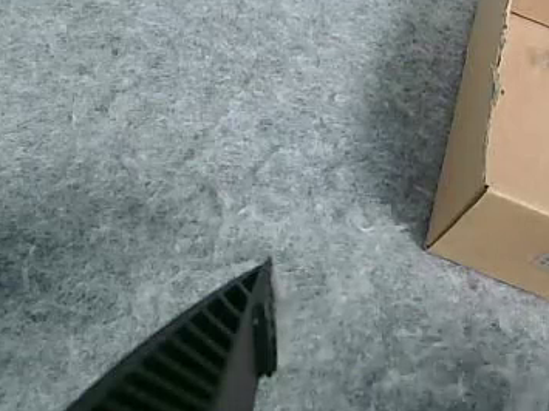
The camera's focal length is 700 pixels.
Estimate how far from the lens the spot at column 337, row 404 is. No need to be exact. -> The spot at column 337, row 404 sits about 221 millimetres away.
Depth-wise, how much farther is the spot at column 282, row 90 than the spot at column 327, row 407? No need to be exact. -> About 58 millimetres.
How far would I have to move to get from the spot at column 344, row 237 to the spot at column 285, row 172 in a straight line? No need to be exact. -> That's roughly 33 millimetres.
In terms of depth, which comes first from the camera: the spot at column 285, row 172 or the spot at column 8, row 322? -> The spot at column 8, row 322 is closer.
